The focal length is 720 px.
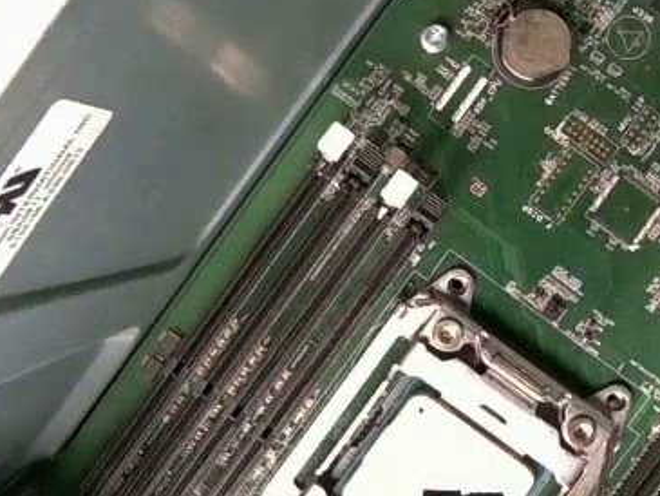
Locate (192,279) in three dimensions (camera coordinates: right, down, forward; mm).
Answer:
(-39, 9, 211)

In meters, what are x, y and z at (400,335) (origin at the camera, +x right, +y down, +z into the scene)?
(0.020, 0.025, 0.202)

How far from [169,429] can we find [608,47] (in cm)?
16.5

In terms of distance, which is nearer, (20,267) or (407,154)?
(20,267)

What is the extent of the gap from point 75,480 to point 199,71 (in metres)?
0.145

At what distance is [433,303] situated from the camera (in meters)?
0.198

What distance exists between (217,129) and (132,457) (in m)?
0.110

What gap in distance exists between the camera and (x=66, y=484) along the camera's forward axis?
0.218m

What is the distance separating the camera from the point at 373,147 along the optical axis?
199 millimetres

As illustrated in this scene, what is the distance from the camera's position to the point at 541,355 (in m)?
0.200

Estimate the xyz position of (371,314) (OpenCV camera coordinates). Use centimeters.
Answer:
(1.2, 1.9, 20.4)

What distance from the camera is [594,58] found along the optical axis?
0.193 meters

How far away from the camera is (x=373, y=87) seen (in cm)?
20.1

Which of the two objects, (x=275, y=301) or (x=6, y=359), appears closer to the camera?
(x=6, y=359)

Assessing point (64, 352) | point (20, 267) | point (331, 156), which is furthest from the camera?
point (331, 156)

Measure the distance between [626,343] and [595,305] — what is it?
0.046 ft

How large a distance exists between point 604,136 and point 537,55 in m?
0.030

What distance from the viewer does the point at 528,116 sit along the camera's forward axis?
196mm

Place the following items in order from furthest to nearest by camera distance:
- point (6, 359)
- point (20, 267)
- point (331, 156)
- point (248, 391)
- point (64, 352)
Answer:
point (248, 391) → point (331, 156) → point (64, 352) → point (6, 359) → point (20, 267)

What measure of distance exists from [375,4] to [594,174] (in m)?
0.077

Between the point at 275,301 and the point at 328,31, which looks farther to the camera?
the point at 275,301

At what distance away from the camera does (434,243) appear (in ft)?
0.660

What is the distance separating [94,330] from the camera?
170 millimetres
